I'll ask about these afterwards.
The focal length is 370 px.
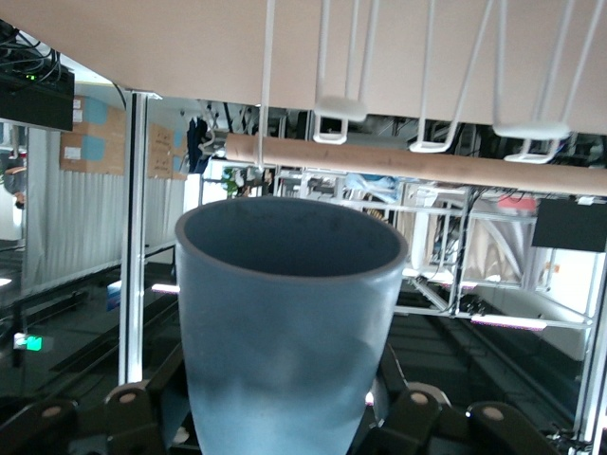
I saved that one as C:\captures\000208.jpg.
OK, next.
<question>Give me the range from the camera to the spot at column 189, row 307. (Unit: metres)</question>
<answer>About 0.107 meters.</answer>
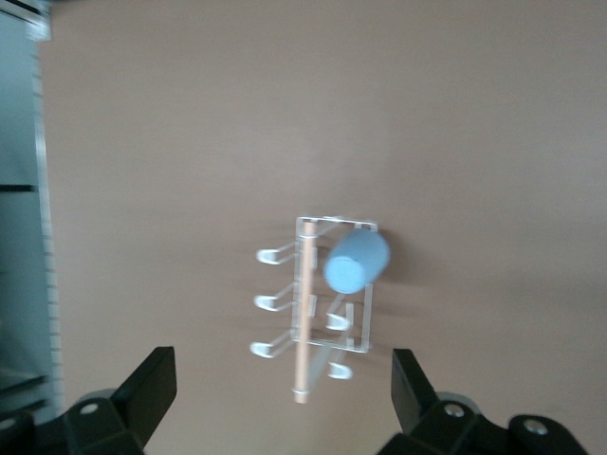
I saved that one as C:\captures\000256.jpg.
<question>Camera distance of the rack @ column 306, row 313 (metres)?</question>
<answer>Roughly 0.487 meters.</answer>
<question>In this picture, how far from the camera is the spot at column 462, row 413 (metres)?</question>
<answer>Looks like 0.103 meters.</answer>
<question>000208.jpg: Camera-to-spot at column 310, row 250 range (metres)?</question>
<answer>Roughly 0.158 meters.</answer>
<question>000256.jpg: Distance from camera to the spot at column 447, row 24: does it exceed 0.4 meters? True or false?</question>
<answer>true</answer>
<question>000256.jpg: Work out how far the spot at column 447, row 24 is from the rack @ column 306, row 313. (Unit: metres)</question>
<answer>I'd say 0.474 meters.</answer>
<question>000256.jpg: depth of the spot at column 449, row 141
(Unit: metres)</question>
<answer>The camera is 0.568 meters from the spot at column 449, row 141.</answer>
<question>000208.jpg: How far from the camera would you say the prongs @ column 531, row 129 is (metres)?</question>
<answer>Roughly 0.141 meters from the viewpoint.</answer>
